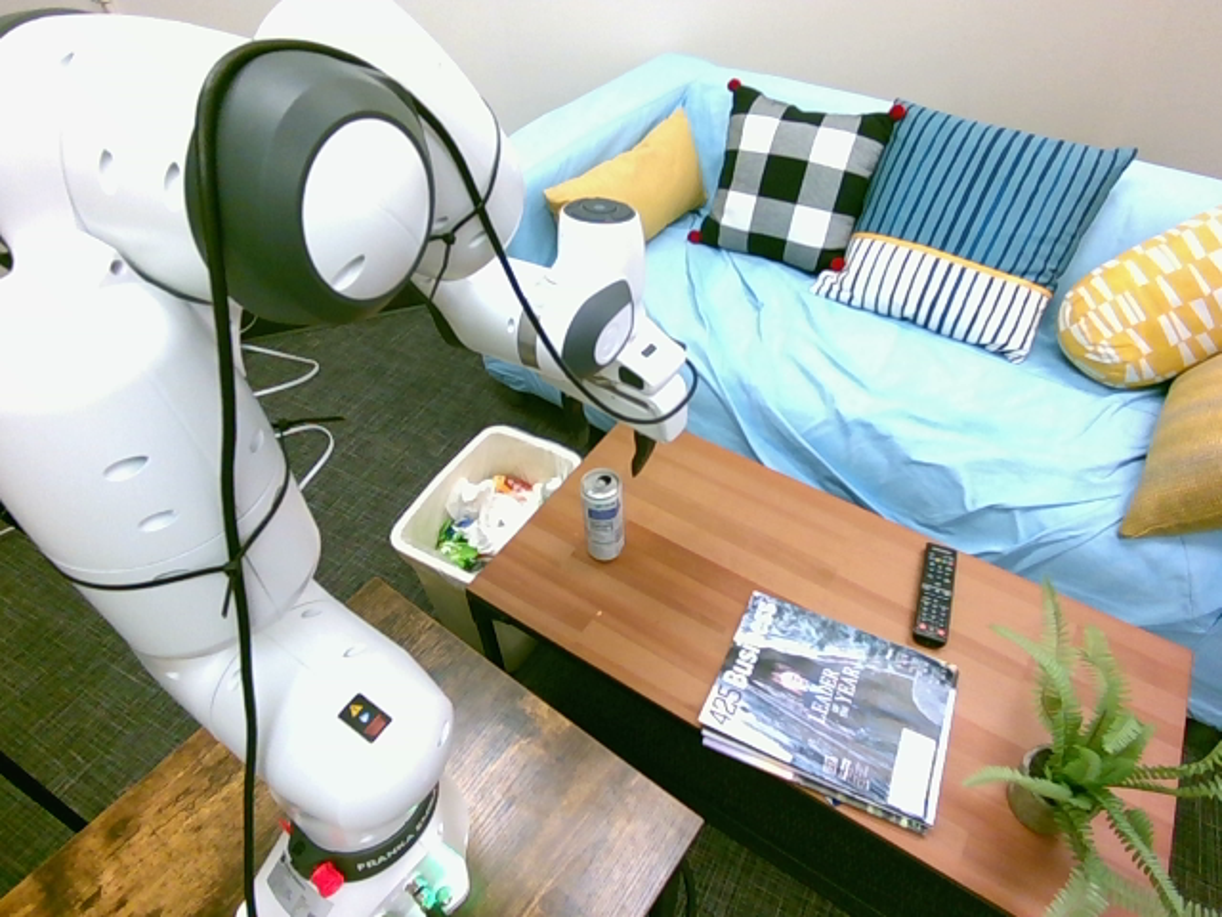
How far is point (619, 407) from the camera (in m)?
0.86
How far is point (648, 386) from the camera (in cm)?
77.7
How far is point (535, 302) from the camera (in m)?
0.67
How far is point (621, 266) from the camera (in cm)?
70.8
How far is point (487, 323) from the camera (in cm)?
69.1
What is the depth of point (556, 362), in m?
0.68
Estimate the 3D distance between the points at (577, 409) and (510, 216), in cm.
45.7
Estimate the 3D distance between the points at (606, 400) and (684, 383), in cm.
9.9
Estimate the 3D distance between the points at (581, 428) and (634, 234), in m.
0.30
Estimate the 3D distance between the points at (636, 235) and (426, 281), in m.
0.21
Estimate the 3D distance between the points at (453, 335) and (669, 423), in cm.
24.7
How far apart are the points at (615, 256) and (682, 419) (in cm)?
21.2
